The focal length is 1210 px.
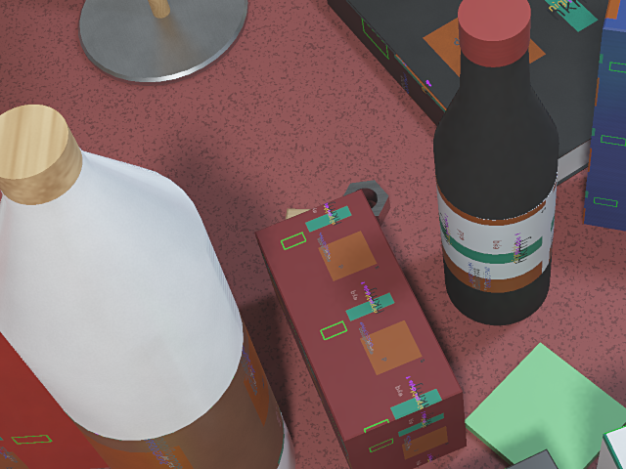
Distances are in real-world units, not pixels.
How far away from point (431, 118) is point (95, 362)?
0.372 m

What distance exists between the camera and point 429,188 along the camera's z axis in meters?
0.735

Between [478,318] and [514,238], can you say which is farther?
[478,318]

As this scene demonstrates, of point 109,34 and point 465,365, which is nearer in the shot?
point 465,365

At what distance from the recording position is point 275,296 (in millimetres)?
711

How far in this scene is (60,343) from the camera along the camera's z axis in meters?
0.437

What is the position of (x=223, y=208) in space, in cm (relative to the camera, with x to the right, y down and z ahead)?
(-5.5, -1.6, 74.8)

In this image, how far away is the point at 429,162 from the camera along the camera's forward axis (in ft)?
2.442

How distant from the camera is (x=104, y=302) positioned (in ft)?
1.407

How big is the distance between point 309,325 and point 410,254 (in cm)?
12.1

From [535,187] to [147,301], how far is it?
0.709ft

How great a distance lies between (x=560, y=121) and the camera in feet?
2.330

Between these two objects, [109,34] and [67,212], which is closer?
[67,212]

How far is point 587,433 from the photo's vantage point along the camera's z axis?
0.635 meters

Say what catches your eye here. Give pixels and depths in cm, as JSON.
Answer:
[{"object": "bottle", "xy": [126, 308], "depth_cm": 43.3}]

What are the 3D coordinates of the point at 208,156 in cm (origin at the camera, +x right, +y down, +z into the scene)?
(-6.6, -5.0, 77.0)

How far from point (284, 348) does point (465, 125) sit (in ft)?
0.668

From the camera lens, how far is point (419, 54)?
75.0 cm
